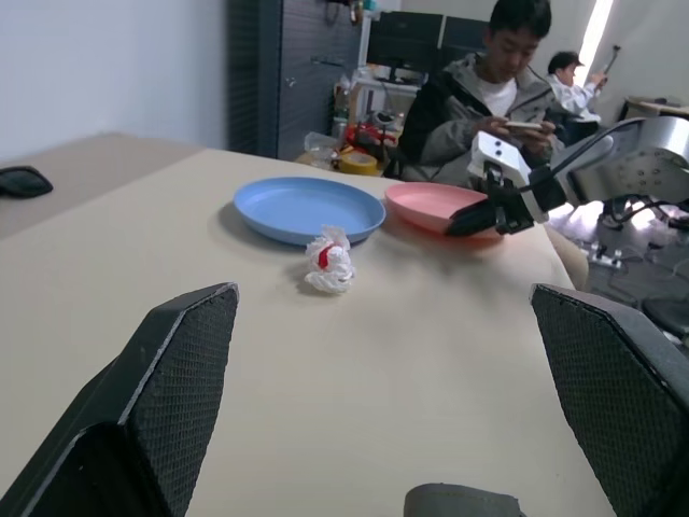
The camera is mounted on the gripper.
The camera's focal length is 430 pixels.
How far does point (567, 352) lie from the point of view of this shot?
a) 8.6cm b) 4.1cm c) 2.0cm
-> a)
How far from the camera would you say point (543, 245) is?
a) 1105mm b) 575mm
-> b)
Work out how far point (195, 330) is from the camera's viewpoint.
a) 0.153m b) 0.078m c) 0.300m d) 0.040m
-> b)
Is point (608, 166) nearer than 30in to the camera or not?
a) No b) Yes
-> b)
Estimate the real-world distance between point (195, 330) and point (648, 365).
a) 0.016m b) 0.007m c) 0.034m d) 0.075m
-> d)
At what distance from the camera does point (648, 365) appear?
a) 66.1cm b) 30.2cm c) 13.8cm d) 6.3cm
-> d)
